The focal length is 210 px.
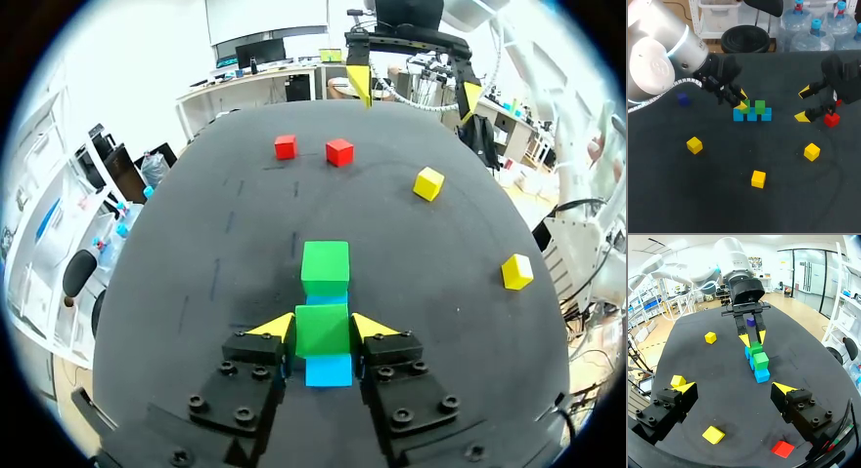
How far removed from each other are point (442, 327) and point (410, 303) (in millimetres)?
40

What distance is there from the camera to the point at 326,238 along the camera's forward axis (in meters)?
0.220

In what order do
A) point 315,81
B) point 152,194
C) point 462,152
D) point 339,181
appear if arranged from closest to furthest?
point 339,181
point 152,194
point 462,152
point 315,81

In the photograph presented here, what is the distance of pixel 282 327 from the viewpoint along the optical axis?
0.295ft

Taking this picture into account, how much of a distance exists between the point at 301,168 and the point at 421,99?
242.7 cm

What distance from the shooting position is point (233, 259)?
207 millimetres

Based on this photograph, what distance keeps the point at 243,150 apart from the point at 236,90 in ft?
9.796

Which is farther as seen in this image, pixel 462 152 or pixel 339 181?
pixel 462 152

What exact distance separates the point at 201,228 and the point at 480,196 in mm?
420

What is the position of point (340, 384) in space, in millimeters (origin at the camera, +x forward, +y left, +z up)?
(111, -12, -97)

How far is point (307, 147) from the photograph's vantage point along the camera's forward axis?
1.117ft

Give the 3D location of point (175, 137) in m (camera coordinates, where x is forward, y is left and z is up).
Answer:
(1.903, 1.878, 1.305)

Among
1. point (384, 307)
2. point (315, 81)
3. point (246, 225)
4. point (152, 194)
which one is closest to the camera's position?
point (384, 307)

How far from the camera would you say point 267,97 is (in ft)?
7.856

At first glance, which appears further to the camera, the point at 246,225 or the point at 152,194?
the point at 152,194

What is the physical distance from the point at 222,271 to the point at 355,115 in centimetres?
45.9

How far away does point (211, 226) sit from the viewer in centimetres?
23.7

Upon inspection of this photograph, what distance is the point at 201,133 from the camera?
1.507 ft

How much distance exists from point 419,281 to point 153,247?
339mm

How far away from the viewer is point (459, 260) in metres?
0.194

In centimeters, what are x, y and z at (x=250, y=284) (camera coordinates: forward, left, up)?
(18.9, 7.0, -4.5)

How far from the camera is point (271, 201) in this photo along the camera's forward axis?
0.258 meters

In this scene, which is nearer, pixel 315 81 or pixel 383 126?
pixel 383 126
